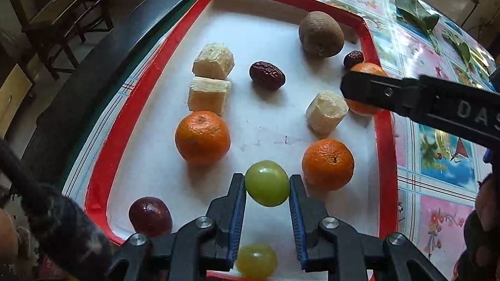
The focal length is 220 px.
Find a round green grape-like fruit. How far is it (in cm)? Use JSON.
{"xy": [267, 183], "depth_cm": 11.1}
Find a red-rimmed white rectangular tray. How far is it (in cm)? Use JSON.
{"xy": [132, 102], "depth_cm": 14.4}
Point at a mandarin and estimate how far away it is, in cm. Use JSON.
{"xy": [328, 164], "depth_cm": 13.6}
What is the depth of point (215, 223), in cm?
7.3
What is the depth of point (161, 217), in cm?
11.3
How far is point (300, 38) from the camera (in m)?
0.219
